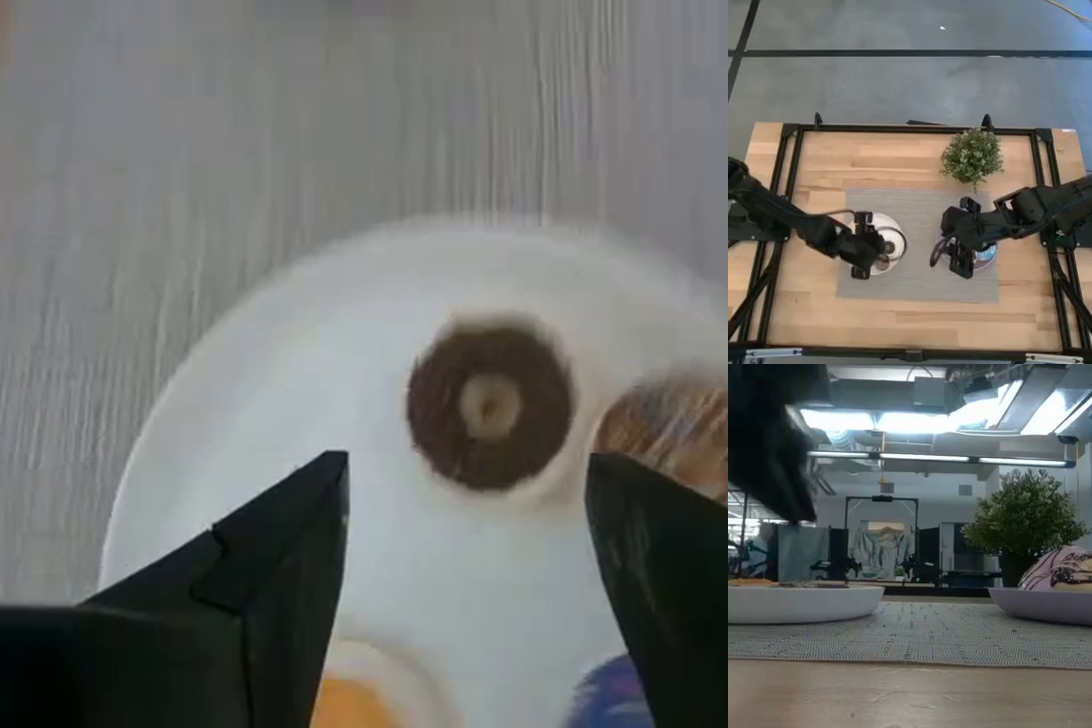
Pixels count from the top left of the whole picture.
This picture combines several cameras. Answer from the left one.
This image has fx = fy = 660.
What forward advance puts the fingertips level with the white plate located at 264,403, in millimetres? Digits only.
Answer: 79
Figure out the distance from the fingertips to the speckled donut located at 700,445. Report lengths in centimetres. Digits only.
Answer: 6.7
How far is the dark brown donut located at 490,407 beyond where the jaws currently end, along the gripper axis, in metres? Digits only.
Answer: 0.059
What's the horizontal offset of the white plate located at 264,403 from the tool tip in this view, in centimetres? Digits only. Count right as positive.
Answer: -4.8
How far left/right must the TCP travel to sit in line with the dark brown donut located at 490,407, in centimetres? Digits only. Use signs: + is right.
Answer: +1.5
